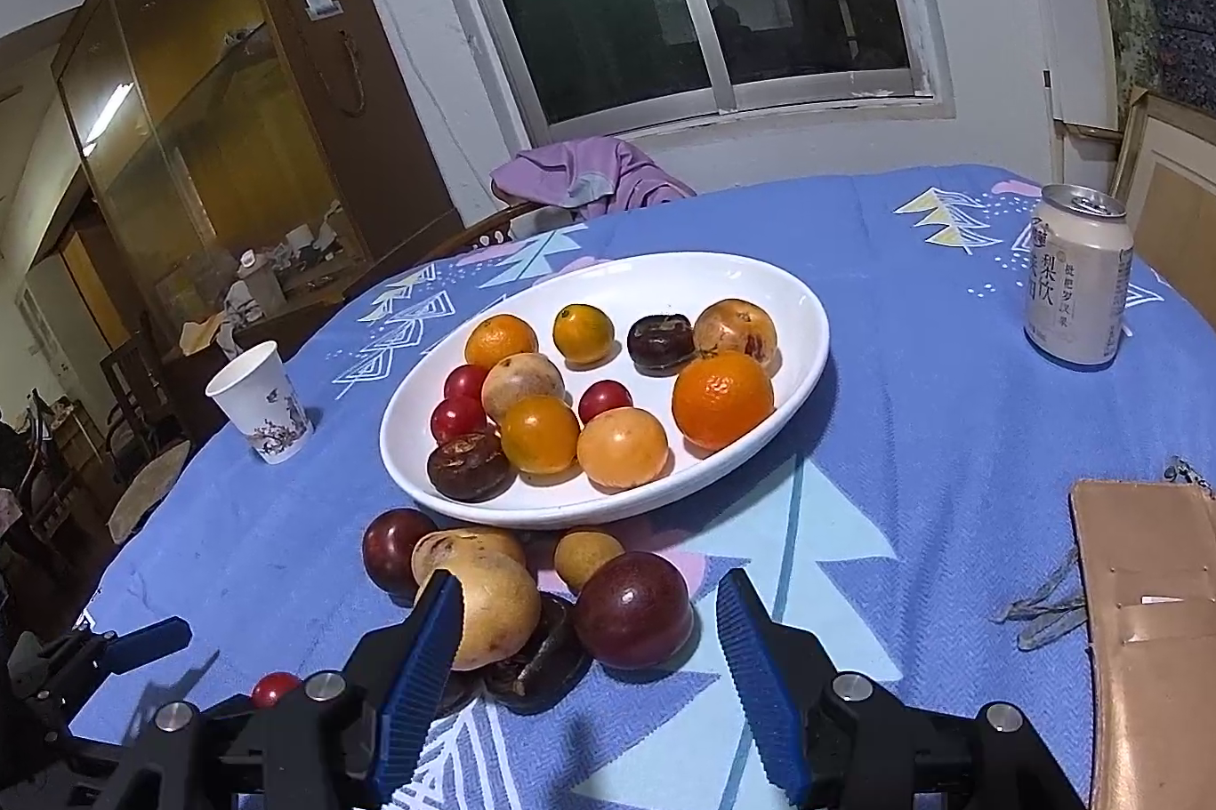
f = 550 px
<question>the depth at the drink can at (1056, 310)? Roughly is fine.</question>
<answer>8 in.</answer>
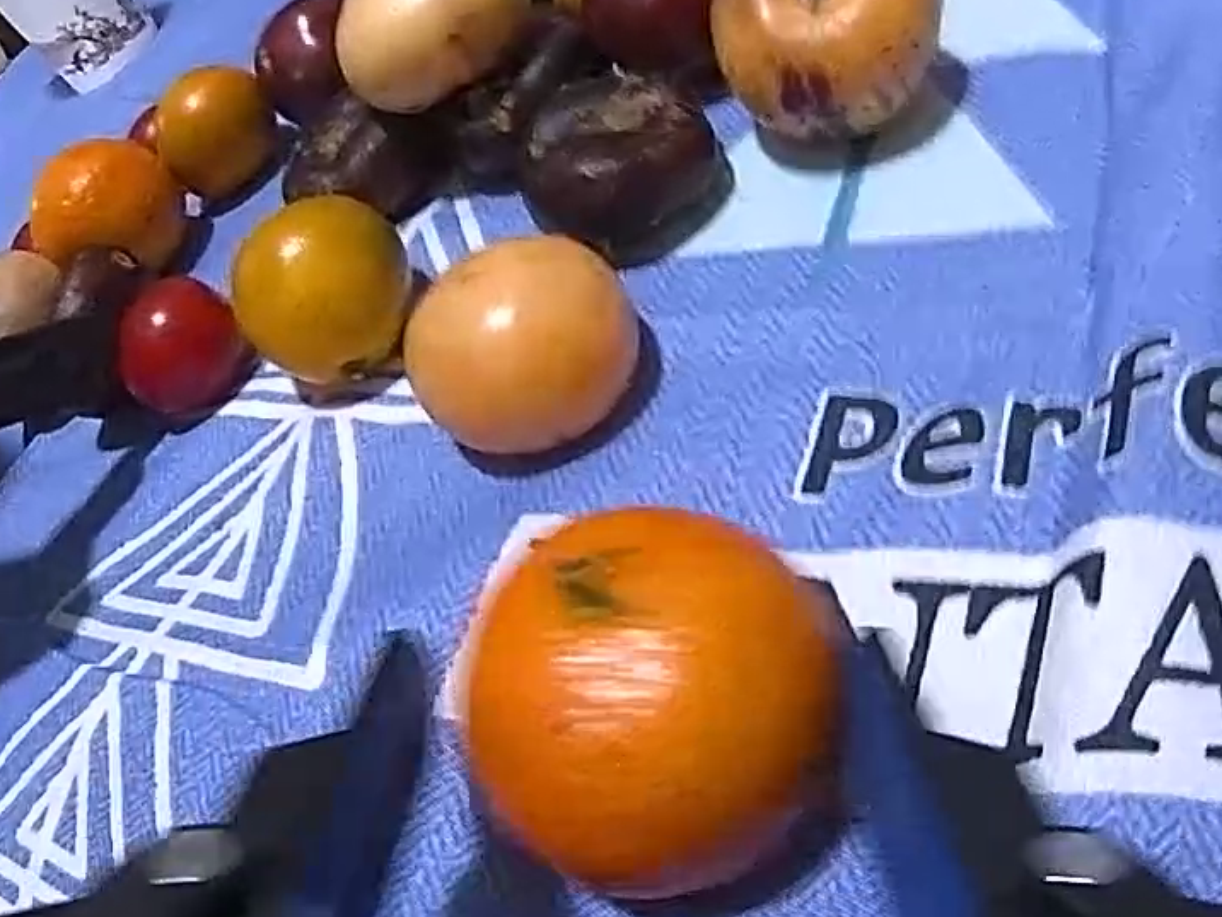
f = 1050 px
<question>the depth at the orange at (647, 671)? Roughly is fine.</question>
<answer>4 in.</answer>
